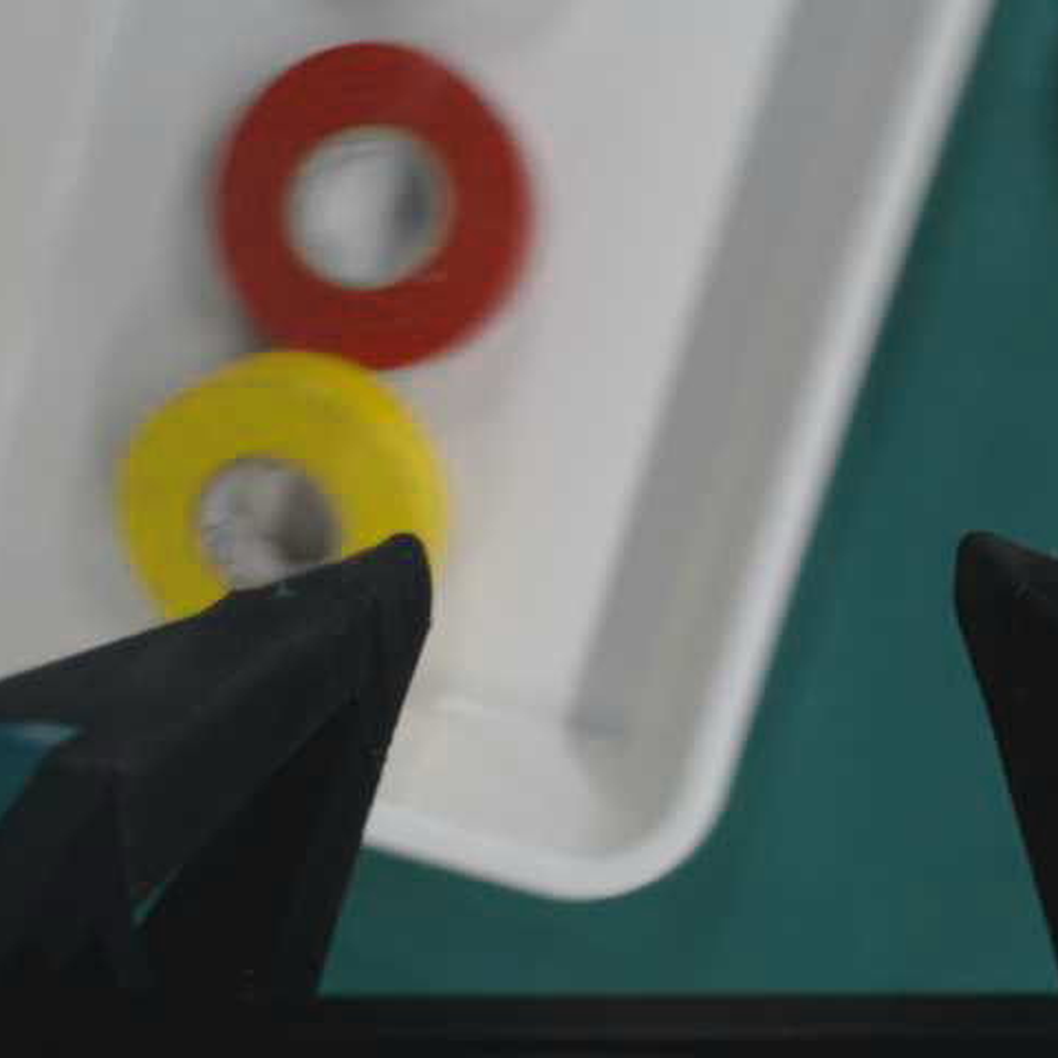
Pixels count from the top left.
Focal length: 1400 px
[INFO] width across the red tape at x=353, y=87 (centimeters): 7
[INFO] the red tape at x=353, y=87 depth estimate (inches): 13
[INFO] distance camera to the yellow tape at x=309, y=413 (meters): 0.31
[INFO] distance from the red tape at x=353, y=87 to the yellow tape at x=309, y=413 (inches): 3
